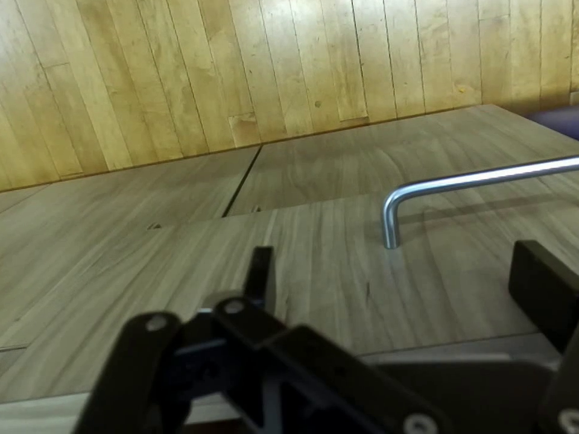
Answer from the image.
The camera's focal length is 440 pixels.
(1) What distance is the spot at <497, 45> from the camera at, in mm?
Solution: 826
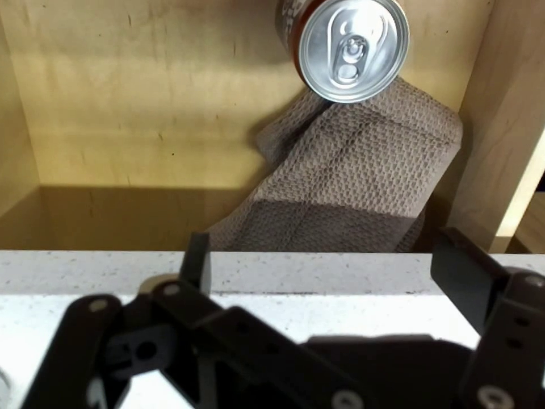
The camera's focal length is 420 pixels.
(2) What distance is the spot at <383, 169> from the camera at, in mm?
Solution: 302
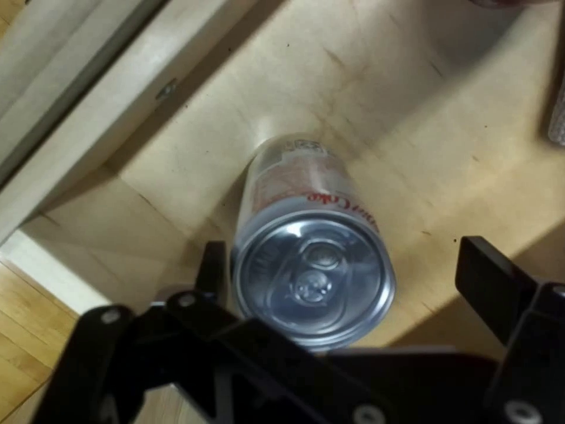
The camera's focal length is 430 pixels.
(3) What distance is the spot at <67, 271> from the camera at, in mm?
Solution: 158
